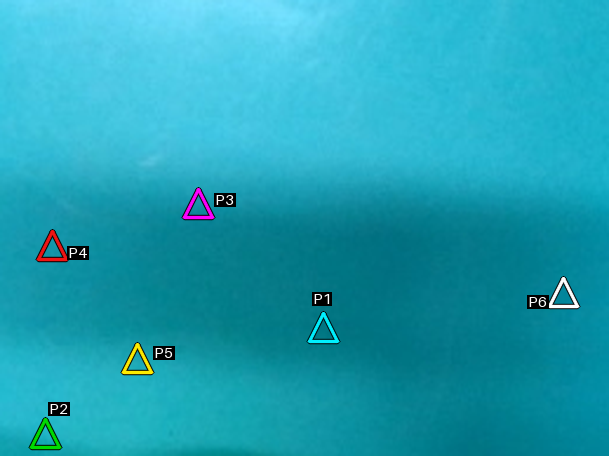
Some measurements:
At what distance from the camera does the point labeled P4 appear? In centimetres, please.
16.3
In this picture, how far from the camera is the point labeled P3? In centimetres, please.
16.4
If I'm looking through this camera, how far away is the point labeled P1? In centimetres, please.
16.9
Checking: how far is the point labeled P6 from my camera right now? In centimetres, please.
17.2
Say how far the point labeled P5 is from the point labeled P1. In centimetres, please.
3.5
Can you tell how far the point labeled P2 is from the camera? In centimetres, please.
16.7
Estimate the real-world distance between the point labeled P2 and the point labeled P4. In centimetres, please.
3.7
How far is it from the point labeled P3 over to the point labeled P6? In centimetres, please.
6.9
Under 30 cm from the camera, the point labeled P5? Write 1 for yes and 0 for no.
1
